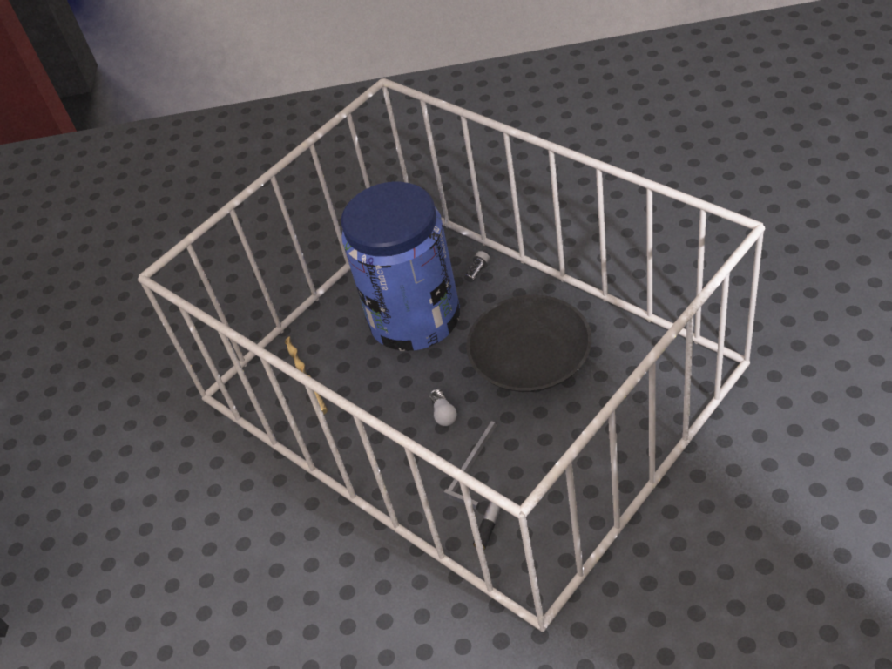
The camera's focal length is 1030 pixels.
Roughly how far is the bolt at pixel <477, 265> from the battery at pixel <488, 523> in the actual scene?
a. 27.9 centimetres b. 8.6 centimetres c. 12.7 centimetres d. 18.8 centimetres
a.
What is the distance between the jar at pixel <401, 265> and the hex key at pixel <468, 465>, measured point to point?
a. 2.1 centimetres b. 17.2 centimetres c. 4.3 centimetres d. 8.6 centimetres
b.
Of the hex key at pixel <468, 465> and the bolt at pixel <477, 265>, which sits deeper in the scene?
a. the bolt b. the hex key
a.
